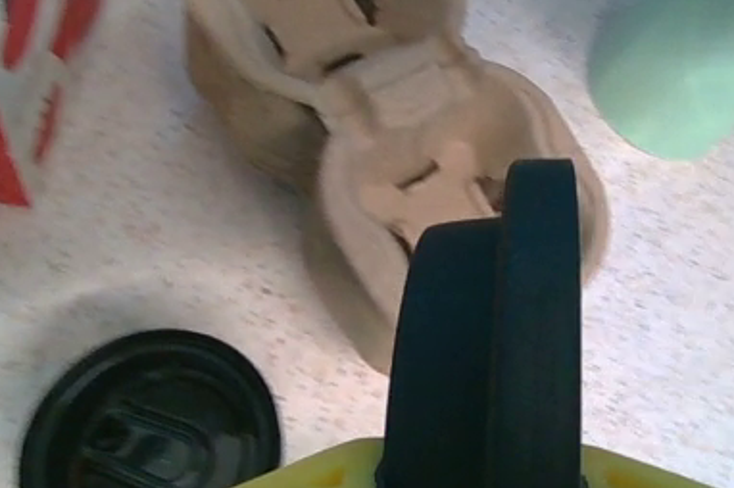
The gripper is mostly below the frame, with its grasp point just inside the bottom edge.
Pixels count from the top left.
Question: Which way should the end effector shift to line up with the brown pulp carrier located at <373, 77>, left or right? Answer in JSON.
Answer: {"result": "left"}

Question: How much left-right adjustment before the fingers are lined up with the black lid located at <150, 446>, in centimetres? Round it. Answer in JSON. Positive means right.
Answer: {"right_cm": -12}

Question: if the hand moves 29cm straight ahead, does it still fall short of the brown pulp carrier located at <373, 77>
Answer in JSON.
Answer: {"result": false}

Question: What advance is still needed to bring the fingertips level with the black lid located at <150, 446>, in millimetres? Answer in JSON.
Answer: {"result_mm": 140}

